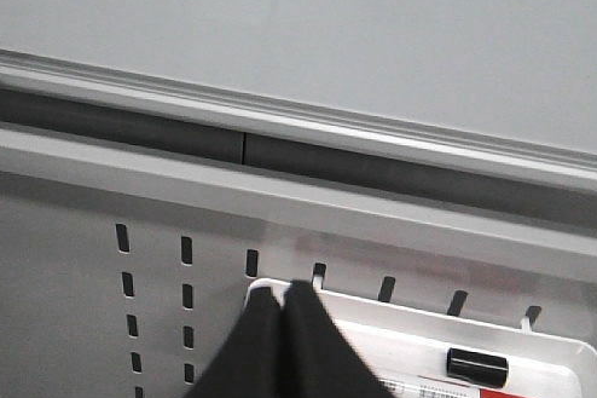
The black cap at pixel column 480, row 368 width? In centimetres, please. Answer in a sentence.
The physical width of the black cap at pixel column 480, row 368 comes out to 1.6 centimetres.
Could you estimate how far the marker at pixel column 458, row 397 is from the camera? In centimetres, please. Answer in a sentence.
The marker at pixel column 458, row 397 appears at a camera distance of 32.2 centimetres.
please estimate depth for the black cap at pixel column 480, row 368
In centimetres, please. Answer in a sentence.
The camera sees the black cap at pixel column 480, row 368 at a depth of 33.5 centimetres.
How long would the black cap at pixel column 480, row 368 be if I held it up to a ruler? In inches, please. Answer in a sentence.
Measured along its longest side, the black cap at pixel column 480, row 368 is about 1.3 inches.
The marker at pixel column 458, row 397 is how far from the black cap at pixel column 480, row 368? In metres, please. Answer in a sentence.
The marker at pixel column 458, row 397 lies at a distance from the black cap at pixel column 480, row 368 of about 0.024 metres.
